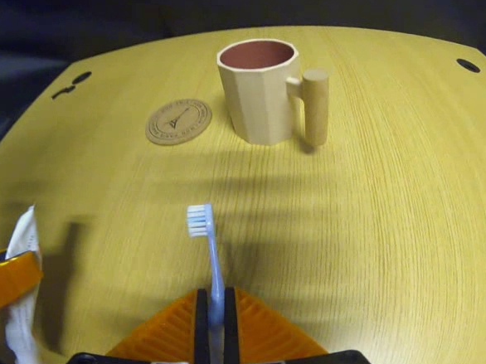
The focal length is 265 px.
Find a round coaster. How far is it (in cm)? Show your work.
Location: (178, 121)
Edge pixels: (146, 132), (211, 111)
Apparent size = √((211 - 146)² + (132 - 111)²) = 68 px
Real size ≈ 8.4 cm
Distance from the camera = focal length × real size / apparent size = 265 × 8.4 / 68 = 32.7 cm
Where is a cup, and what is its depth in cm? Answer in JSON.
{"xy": [259, 90], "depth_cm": 20.4}
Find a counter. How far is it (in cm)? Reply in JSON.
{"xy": [427, 221], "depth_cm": 16.5}
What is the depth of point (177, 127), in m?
0.308
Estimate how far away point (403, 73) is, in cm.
27.8
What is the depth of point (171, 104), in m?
0.342
